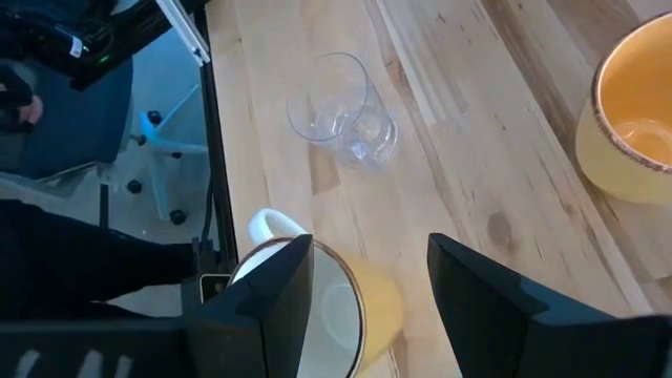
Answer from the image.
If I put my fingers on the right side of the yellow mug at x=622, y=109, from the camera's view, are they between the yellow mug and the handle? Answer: no
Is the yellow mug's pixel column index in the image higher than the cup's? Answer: yes
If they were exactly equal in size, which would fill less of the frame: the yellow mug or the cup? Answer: the cup
